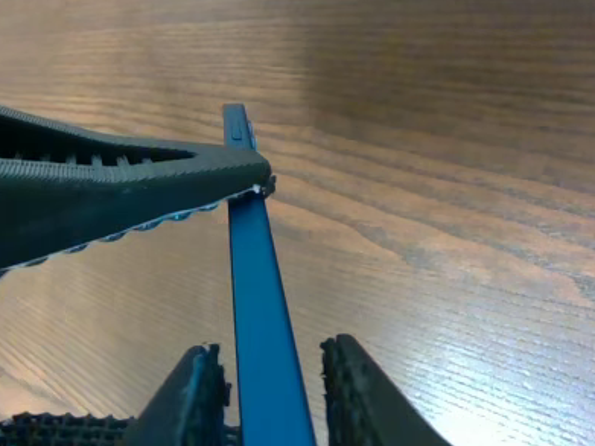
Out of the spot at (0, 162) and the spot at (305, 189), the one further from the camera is the spot at (305, 189).
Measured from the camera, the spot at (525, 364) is 237 millimeters away.
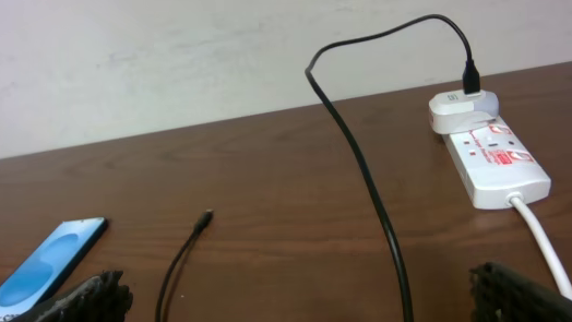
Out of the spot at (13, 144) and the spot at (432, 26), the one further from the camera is the spot at (13, 144).
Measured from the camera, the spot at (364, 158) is 438 millimeters away.
